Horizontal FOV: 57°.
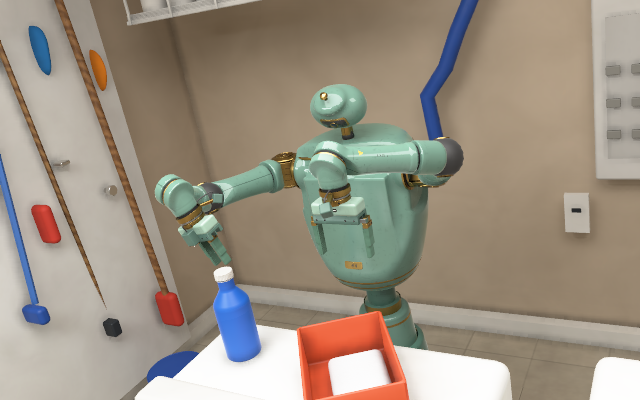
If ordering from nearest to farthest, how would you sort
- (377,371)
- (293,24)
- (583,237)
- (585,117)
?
1. (377,371)
2. (585,117)
3. (583,237)
4. (293,24)

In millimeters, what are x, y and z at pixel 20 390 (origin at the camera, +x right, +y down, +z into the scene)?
(-1274, 810, 2527)

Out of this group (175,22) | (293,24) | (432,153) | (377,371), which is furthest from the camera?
(175,22)

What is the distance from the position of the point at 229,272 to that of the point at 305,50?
1780 millimetres

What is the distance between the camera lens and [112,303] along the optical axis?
115.73 inches

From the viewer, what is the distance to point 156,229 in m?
3.19

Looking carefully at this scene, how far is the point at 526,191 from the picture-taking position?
2.79 metres

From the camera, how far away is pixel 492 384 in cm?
136.6

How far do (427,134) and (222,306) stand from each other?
1668 mm

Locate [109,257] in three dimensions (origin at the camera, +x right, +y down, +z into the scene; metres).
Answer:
(-1.034, 0.283, 2.920)

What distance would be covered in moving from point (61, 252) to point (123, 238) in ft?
1.17

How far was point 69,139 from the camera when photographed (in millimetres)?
2715

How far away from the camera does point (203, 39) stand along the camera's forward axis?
3.34m

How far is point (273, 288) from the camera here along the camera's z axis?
149.68 inches

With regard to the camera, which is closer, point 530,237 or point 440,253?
point 530,237

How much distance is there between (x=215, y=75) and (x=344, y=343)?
7.393 ft

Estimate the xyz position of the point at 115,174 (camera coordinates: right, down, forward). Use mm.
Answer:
(-1013, -126, 2944)

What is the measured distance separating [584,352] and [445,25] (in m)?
1.66

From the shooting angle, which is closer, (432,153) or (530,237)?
(432,153)

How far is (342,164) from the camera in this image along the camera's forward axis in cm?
123.3

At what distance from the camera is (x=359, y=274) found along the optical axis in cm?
182.1

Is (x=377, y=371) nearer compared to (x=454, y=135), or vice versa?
(x=377, y=371)

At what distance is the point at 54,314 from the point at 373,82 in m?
1.84
